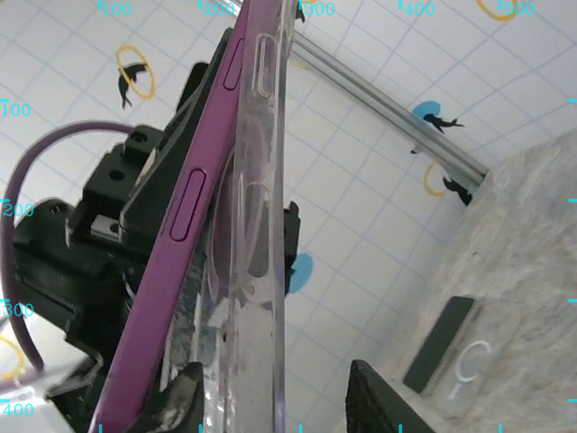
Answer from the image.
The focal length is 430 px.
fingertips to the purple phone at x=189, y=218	4.2 cm
